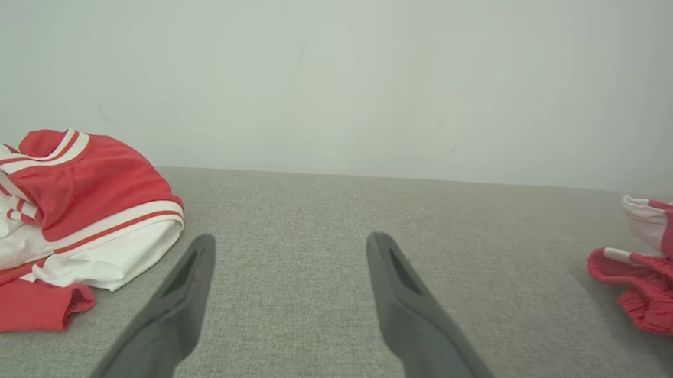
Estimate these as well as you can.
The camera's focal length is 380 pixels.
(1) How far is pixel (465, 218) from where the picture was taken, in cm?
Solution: 39.3 cm.
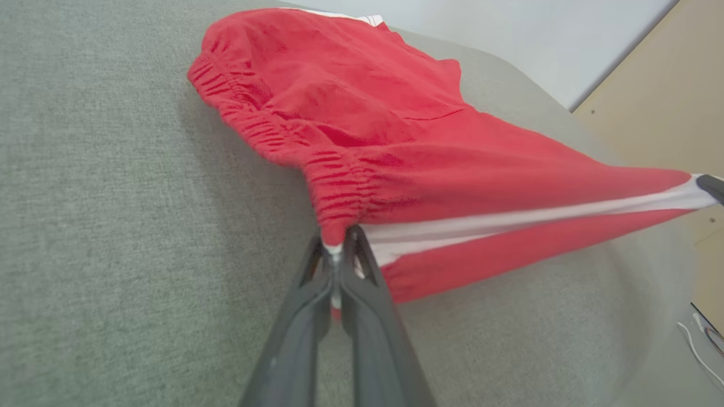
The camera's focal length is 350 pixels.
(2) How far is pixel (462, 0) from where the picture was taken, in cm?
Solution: 74.2 cm.
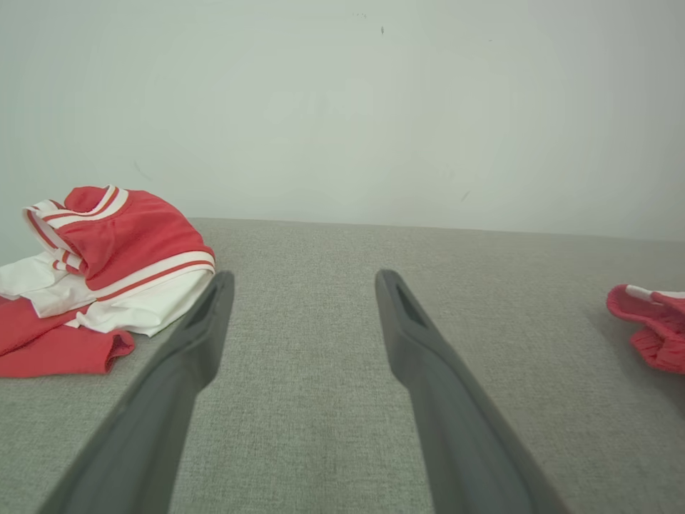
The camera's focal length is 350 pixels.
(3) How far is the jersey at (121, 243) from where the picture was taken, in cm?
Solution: 25.9 cm.
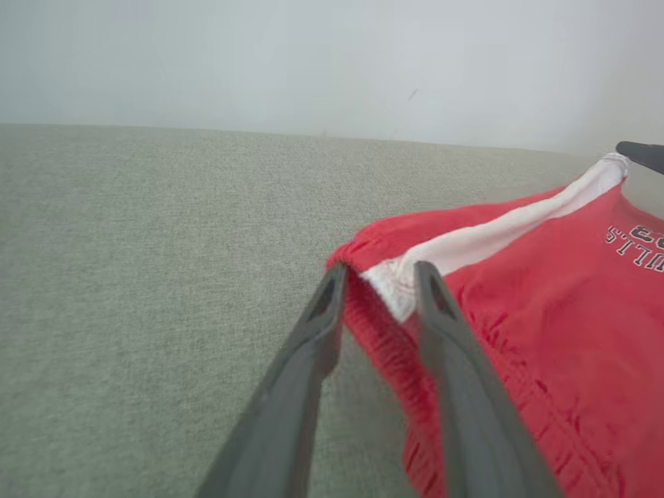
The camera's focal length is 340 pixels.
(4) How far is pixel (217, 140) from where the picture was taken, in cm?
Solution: 27.9 cm.
